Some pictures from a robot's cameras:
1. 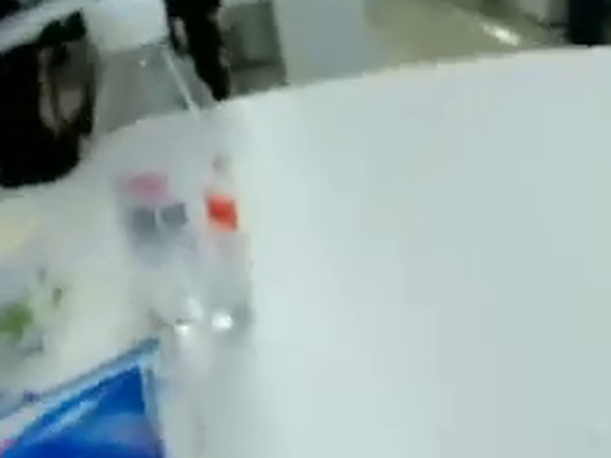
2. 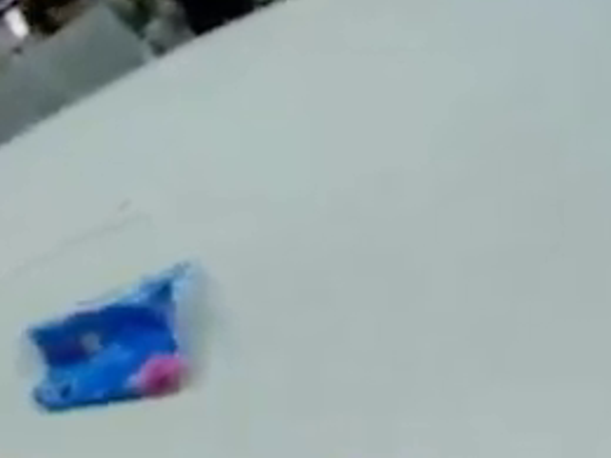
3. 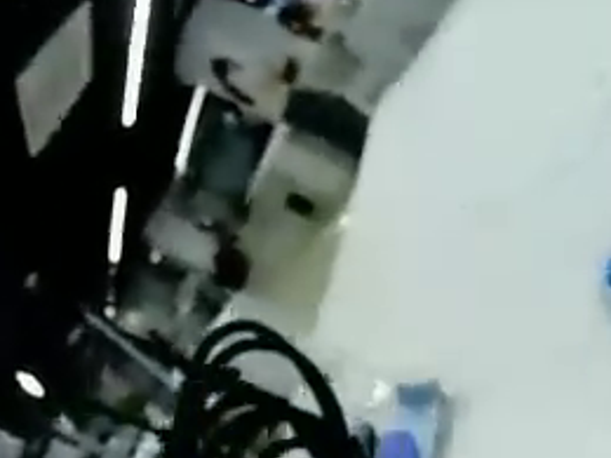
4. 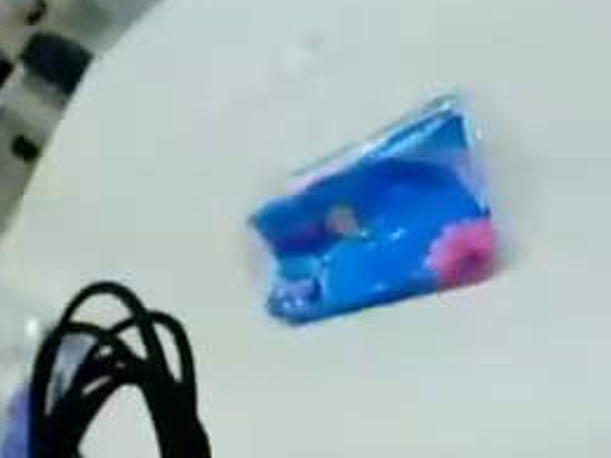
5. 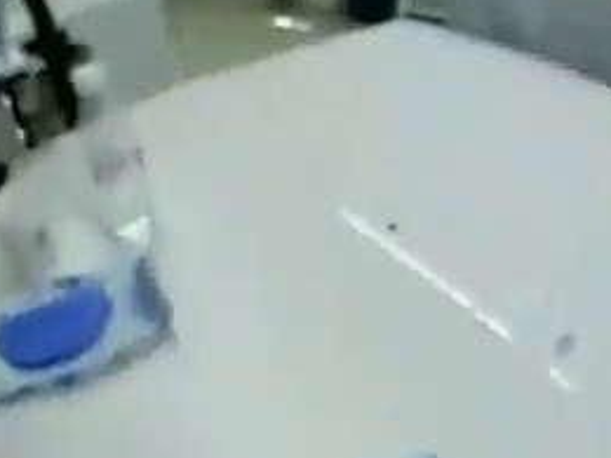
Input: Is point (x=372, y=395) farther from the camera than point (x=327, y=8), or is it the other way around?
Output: Point (x=327, y=8).
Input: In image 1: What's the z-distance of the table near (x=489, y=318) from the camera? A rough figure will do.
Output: 260 mm.
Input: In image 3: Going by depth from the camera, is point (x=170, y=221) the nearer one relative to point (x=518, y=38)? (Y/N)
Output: N.
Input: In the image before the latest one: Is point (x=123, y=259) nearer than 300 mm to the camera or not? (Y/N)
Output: N.
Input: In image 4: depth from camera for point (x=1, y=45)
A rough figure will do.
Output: 3066 mm.
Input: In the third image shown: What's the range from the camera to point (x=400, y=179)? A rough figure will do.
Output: 900 mm.
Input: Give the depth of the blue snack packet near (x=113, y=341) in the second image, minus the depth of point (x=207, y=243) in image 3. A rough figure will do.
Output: -5289 mm.
